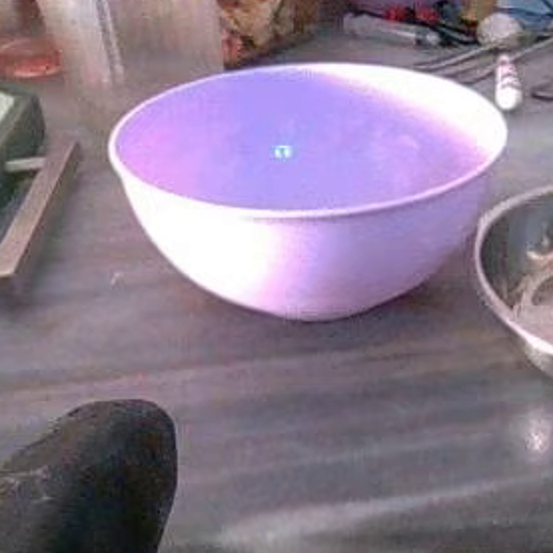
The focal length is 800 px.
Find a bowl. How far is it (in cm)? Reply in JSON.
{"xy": [306, 192], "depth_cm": 33.3}
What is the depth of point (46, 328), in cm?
29.8
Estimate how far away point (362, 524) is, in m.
0.23
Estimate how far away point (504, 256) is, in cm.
29.5
